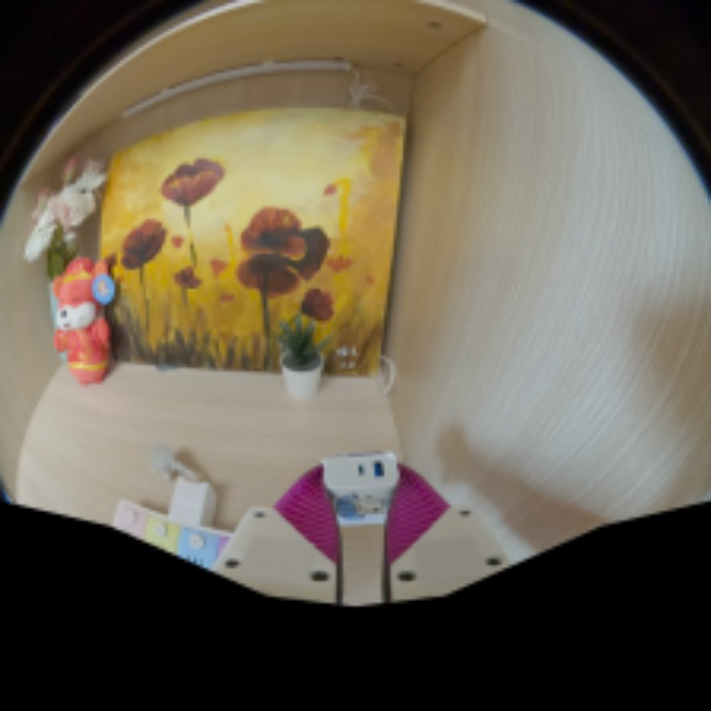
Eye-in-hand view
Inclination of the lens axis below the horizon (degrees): 37
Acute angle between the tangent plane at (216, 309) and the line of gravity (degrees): 11
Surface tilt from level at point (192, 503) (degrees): 1
